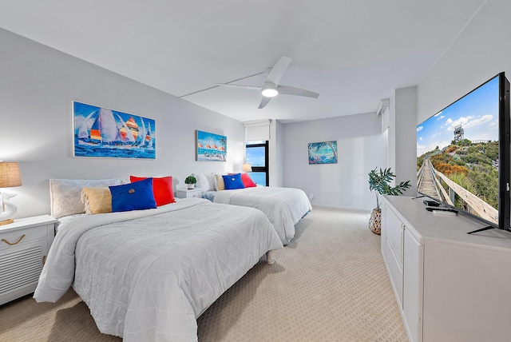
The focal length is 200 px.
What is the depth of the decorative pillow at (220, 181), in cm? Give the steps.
Edges: (219, 173), (220, 190)
Actual size parallel to the image plane: about 35.7 cm
Apparent size = sqrt((220 - 219)^2 + (190 - 173)^2) = 17 px
Depth = focal length * actual size / apparent size = 200 * 35.7 / 17 = 420.0 cm
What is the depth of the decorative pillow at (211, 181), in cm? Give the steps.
Edges: (210, 172), (212, 190)
Actual size parallel to the image plane: about 38.3 cm
Apparent size = sqrt((212 - 210)^2 + (190 - 172)^2) = 18 px
Depth = focal length * actual size / apparent size = 200 * 38.3 / 18 = 425.6 cm
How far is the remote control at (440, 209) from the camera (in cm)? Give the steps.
Edges: (425, 208), (458, 211)
Actual size parallel to the image plane: about 27.9 cm
Apparent size = sqrt((458 - 425)^2 + (211 - 208)^2) = 33 px
Depth = focal length * actual size / apparent size = 200 * 27.9 / 33 = 169.1 cm
